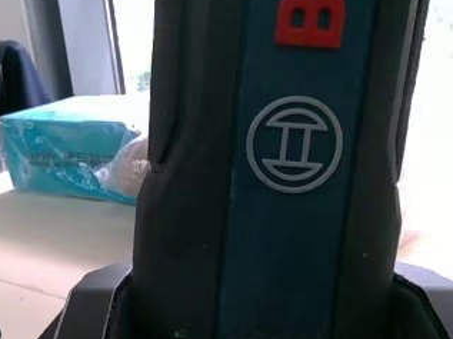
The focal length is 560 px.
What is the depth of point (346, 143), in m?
0.066
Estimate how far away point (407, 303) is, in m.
0.076
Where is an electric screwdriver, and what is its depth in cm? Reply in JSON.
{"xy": [289, 10], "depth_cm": 6.3}
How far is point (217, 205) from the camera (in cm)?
6.9
